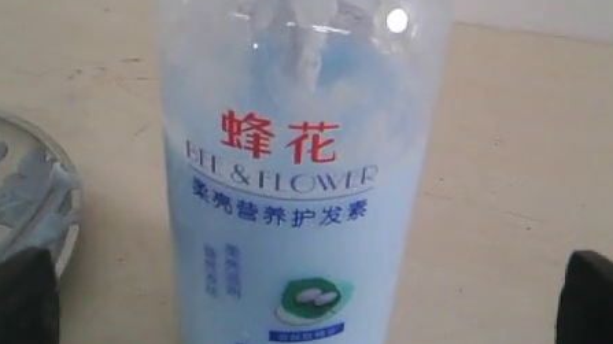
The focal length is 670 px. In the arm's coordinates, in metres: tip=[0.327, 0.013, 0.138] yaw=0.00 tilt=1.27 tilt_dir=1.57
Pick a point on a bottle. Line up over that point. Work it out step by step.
Bottle: at (298, 158)
Going straight down, the gripper lands: below the picture
Offset right in the picture ≈ -0.005 m
Offset up in the picture ≈ 0.057 m
Picture right, in the arm's axes = (cos(yaw), sin(yaw)) = (cos(0.00), sin(0.00)) = (1.000, 0.000)
Picture up, in the arm's axes = (-sin(yaw), cos(yaw)) = (0.000, 1.000)
Move = offset right · picture right + offset up · picture up = -0.005 · (1.000, 0.000) + 0.057 · (0.000, 1.000) = (-0.005, 0.057) m
Goal = tip + move = (0.327, 0.013) + (-0.005, 0.057) = (0.322, 0.070) m
Length of the move = √((-0.005)² + 0.057²) = 0.057 m
Lined up already (within 0.02 m)? 0.057 ≥ 0.02, so no
